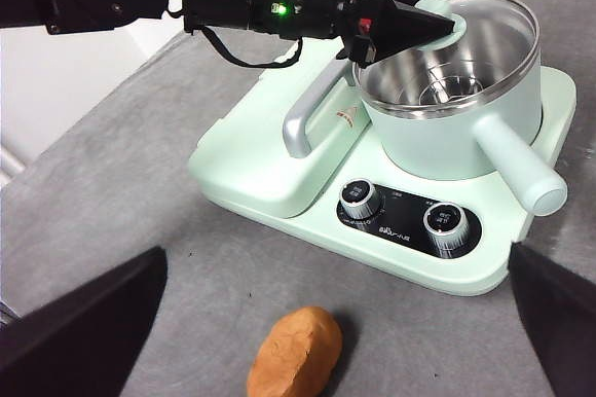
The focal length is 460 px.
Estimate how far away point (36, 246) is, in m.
0.652
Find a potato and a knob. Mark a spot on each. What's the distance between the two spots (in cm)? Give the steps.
Potato: at (300, 351), depth ≈ 36.2 cm
Knob: at (360, 195), depth ≈ 41.5 cm
Difference across the image ≈ 12.5 cm
Depth difference = 41.5 - 36.2 = 5.3 cm
Distance = sqrt(difference across the image^2 + depth difference^2) = sqrt(12.5^2 + 5.3^2) = 13.6 cm
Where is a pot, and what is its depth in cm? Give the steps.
Location: (455, 109)
Opposite edges: (374, 126), (540, 98)
Size in pixels = sqrt((540 - 374)^2 + (126 - 98)^2) = 168 px
Actual size ≈ 14.0 cm
Distance = focal length * actual size / size in pixels = 460 * 14.0 / 168 = 38.3 cm
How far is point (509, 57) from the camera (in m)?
0.403
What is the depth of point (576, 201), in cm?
41.9
